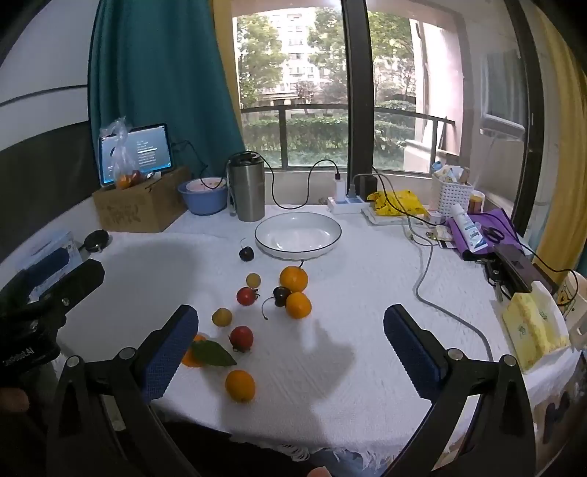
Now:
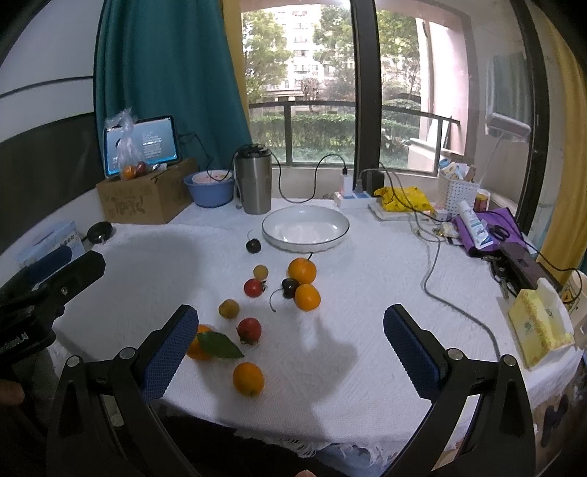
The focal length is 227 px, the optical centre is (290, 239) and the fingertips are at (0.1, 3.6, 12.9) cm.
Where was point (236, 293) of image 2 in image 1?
[229, 301]
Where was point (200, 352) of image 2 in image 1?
[193, 359]
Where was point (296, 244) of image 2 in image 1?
[288, 252]
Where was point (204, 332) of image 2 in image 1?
[197, 340]
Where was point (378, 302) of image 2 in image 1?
[372, 306]
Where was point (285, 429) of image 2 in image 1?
[278, 434]
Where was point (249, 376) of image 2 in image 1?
[241, 384]
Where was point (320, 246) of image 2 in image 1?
[312, 253]
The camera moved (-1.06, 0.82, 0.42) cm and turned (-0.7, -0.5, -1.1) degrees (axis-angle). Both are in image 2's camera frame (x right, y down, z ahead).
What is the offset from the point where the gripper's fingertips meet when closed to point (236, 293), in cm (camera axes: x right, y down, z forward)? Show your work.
Same point in image 1: (229, 301)
Lens distortion: small
Corrected for the turn = (229, 301) rotated by (0.7, 0.5, 1.1) degrees = (230, 297)
Disparity in x = 230 - 236 = -6 px, too small to triangulate
Depth by eye ≈ 32.8 cm
Right of the camera ≈ -8.1 cm
Down from the camera ≈ 8.1 cm
Offset = (right, down, depth) - fingertips = (-8.1, 8.1, 32.8) - (0.1, 3.6, 12.9) = (-8.2, 4.5, 19.9) cm
Would closing now pinch that exact spot? no
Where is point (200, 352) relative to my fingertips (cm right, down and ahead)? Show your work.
Same point in image 1: (193, 359)
Lens distortion: too large to triangulate
Depth by eye ≈ 21.2 cm
Right of the camera ≈ -9.9 cm
Down from the camera ≈ 12.3 cm
Offset = (right, down, depth) - fingertips = (-9.9, 12.3, 21.2) - (0.1, 3.6, 12.9) = (-10.0, 8.7, 8.3) cm
Would closing now pinch that exact spot? no
